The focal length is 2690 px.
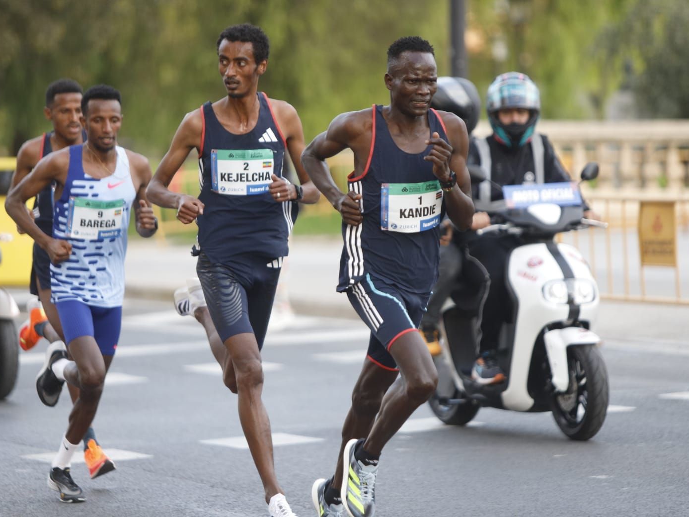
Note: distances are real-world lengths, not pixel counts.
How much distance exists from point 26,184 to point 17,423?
371 cm

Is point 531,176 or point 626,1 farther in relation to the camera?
point 626,1

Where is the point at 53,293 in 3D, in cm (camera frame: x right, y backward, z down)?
(-143, -1327, 17)

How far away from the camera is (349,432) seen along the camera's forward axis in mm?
11336

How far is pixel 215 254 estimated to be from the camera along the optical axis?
39.3 ft

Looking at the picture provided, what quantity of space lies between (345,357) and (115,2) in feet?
88.0

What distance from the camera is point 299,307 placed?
29.4m

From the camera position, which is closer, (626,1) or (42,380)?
(42,380)

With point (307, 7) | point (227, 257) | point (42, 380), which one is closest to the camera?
point (227, 257)

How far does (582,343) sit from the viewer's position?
14.6 m

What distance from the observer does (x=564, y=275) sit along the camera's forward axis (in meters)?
15.2

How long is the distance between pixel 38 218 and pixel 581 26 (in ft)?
163

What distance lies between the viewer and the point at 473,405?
16.3 metres

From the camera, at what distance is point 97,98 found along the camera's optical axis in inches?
528

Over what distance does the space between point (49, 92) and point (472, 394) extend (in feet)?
9.88

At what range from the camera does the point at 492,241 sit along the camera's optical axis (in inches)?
624

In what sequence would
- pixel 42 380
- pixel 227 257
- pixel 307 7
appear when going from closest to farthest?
pixel 227 257
pixel 42 380
pixel 307 7

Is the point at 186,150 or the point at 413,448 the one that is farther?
the point at 413,448

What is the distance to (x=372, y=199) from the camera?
11125 mm

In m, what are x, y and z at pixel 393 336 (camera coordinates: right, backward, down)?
(0.19, -10.77, 0.31)

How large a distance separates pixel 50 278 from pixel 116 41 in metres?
38.5

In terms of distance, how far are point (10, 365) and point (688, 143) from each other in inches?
1218

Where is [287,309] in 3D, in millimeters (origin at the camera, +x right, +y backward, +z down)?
(-576, -27389, 523)
